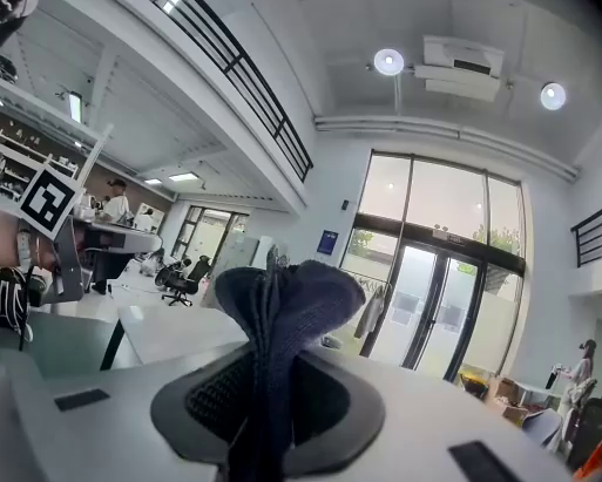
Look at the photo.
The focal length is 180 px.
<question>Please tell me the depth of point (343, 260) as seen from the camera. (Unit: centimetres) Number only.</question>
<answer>333</answer>
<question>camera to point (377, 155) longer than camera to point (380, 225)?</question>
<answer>Yes</answer>
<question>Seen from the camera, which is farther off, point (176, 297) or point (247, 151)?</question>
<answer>point (176, 297)</answer>
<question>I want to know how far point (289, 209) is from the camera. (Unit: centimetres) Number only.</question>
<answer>347</answer>
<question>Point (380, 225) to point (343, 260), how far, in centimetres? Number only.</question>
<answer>96</answer>
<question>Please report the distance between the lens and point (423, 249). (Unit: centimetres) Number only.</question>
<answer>287</answer>
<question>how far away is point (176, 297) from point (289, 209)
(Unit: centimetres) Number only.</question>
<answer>285</answer>
